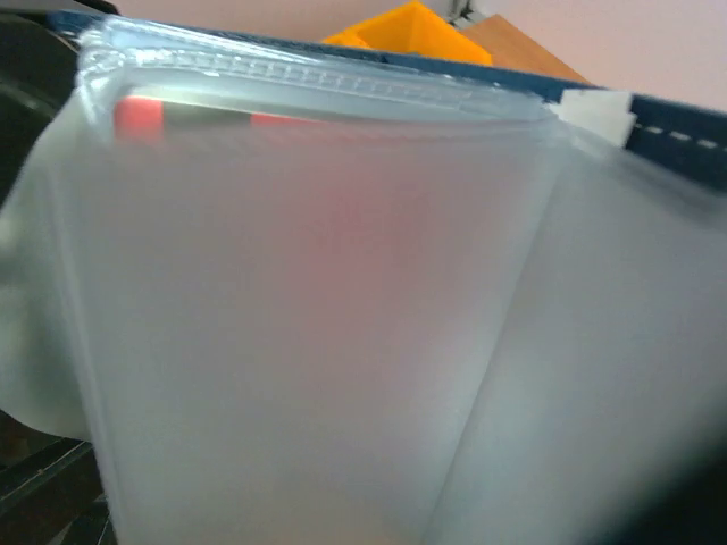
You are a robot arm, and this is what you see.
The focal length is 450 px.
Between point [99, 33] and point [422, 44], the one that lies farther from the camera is point [422, 44].
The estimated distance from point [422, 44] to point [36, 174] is 63.5 cm.
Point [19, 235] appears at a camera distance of 6.6 cm.
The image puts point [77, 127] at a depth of 5.8 cm.
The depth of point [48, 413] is 7.8 cm.
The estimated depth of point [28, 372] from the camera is 7.6 cm.
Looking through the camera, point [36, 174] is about 6.1 cm away.
